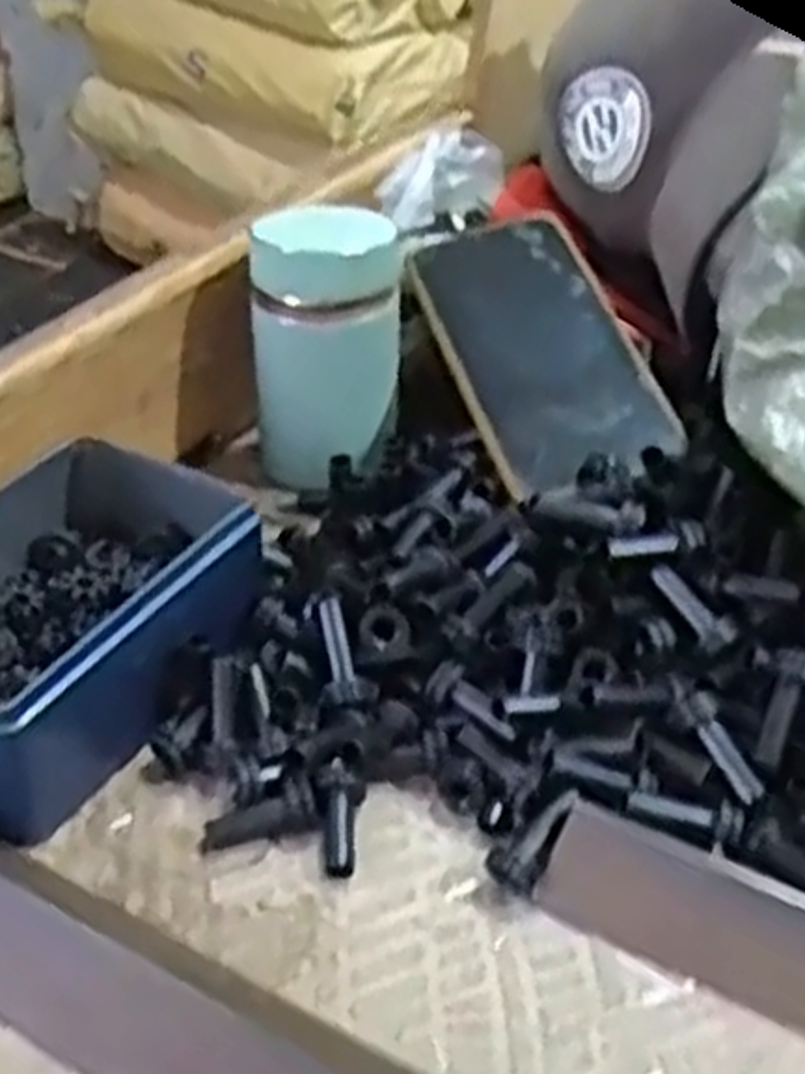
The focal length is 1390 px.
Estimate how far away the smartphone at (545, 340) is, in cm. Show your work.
Edges: (511, 220), (630, 468)
Physical span across the view ≈ 12.1 cm
Span in pixels = sqrt((630 - 511)^2 + (468 - 220)^2) = 275 px
Distance from the camera = focal length * physical span / span in pixels = 1390 * 12.1 / 275 = 61.2 cm
